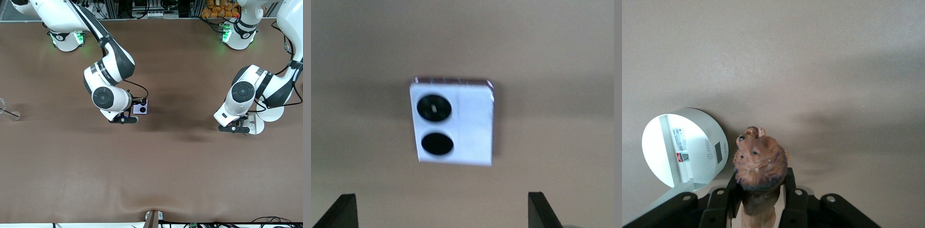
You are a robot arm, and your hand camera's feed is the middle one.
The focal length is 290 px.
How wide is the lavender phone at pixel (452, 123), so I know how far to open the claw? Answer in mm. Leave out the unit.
74

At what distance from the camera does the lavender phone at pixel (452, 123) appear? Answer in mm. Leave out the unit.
266

